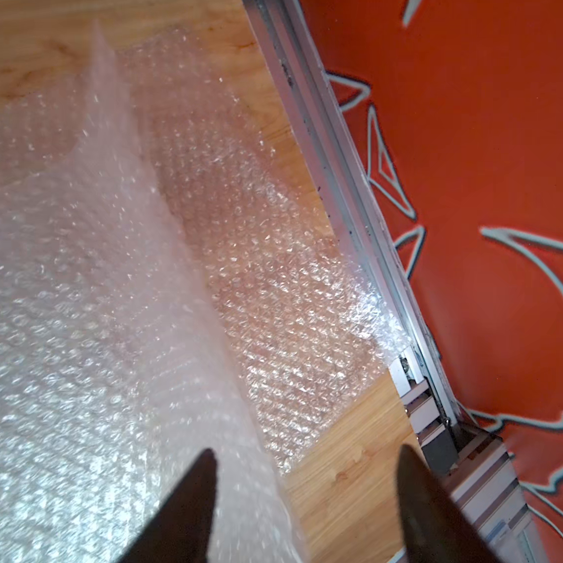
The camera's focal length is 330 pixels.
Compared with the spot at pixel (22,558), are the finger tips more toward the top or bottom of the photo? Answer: top
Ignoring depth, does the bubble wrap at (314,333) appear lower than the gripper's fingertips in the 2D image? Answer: no
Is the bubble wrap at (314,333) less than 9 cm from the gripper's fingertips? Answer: no
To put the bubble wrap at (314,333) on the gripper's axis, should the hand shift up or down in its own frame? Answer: down
